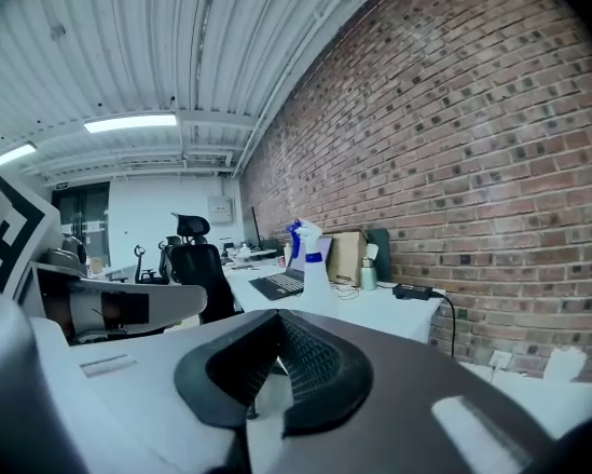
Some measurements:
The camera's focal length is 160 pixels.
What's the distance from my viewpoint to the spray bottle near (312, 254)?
Roughly 0.301 meters
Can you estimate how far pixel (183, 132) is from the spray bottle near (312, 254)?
Roughly 2.742 meters
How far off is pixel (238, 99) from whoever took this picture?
Roughly 1.595 meters
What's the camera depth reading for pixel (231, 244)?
Roughly 2.856 meters
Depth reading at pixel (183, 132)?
Roughly 1.810 meters
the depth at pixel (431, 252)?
Roughly 0.610 meters
